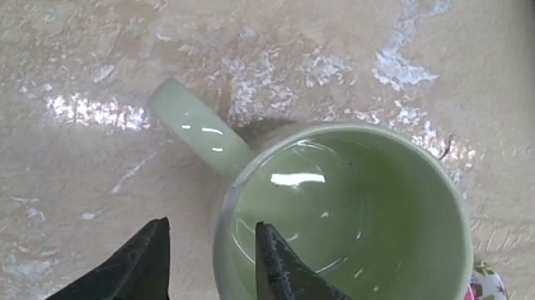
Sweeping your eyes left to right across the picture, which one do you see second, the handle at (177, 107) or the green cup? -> the green cup
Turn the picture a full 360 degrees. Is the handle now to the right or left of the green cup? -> left
